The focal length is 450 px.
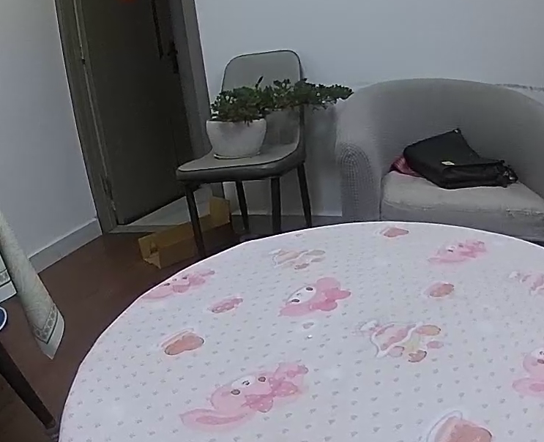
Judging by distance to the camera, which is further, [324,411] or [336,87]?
[336,87]

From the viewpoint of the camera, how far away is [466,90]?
1480 millimetres

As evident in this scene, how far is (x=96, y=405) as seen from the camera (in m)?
0.26

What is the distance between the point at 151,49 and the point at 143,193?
0.97 meters

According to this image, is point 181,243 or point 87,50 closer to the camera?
point 181,243

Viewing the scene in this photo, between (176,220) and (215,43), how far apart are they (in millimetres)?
1056

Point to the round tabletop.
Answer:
(383, 424)

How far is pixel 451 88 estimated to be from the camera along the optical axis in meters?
1.51

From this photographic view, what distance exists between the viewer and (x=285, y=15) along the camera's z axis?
1.72 m

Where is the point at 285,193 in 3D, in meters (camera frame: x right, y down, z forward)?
(0.057, -0.121, 1.969)

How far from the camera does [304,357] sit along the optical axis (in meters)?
0.29

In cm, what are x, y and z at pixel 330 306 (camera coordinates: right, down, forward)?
(4.7, 6.9, 35.6)

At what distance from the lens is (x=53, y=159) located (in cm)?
221.5

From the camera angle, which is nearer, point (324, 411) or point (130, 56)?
point (324, 411)

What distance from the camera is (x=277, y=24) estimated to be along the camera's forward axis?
1750 mm

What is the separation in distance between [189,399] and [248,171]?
1.26 metres

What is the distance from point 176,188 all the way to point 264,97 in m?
1.62

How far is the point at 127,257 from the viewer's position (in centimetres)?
205.6
